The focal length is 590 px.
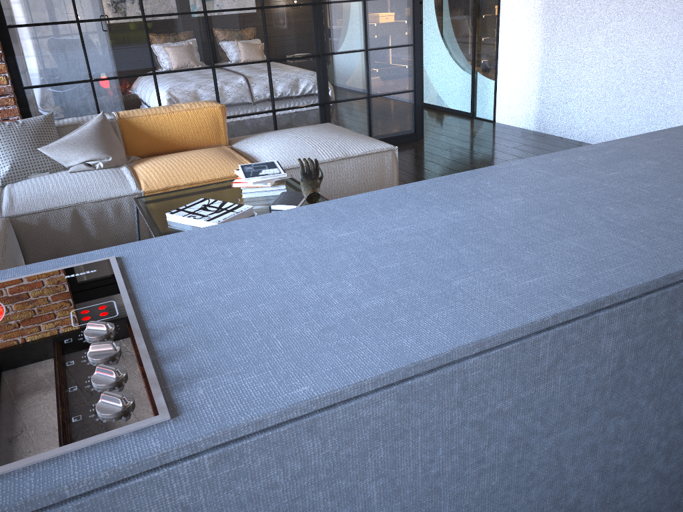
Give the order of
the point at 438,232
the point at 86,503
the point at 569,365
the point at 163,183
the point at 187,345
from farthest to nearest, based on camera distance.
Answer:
1. the point at 163,183
2. the point at 438,232
3. the point at 569,365
4. the point at 187,345
5. the point at 86,503

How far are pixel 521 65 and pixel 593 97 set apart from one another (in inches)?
34.4

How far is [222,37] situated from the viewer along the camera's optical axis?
14.1 feet

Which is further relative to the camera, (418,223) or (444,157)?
(444,157)

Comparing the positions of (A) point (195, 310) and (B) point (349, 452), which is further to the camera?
(A) point (195, 310)

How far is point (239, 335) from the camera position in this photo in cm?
77

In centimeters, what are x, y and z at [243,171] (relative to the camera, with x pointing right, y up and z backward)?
(-46, 42, -280)

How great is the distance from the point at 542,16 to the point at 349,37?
167cm

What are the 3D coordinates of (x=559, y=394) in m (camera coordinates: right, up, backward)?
(0.31, -0.19, -0.83)

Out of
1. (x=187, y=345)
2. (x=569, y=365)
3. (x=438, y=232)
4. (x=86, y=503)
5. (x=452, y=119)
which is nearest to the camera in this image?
(x=86, y=503)

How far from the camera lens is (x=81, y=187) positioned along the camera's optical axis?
10.2ft

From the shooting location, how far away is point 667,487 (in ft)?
3.49

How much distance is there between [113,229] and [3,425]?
2621mm

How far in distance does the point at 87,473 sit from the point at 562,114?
516 centimetres

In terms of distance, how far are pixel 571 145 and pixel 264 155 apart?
2.66 meters

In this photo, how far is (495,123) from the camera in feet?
19.0

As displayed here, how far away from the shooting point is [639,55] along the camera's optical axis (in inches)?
167

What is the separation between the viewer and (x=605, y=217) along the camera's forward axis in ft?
3.49

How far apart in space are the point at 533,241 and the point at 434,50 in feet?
19.5

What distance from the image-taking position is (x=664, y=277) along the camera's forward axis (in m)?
0.84

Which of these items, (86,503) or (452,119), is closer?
(86,503)

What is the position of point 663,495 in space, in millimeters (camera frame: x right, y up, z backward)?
(582, -427, -1070)

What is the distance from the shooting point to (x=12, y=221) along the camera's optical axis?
2.89 metres
